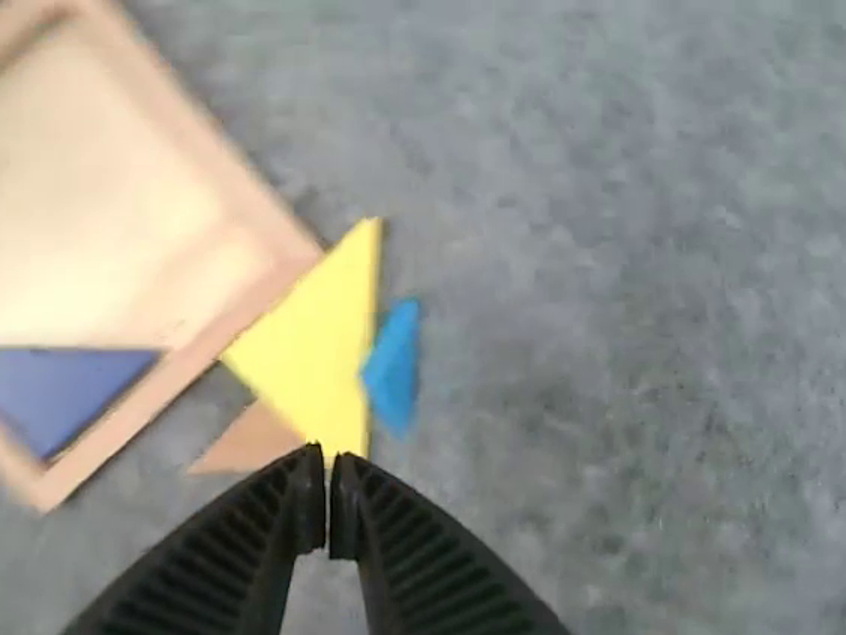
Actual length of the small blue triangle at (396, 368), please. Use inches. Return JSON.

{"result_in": 2}

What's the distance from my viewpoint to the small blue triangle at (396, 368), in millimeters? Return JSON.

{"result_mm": 229}

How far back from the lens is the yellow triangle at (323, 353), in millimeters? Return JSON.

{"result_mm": 229}

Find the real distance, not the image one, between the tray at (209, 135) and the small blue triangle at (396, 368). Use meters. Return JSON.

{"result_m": 0.10}

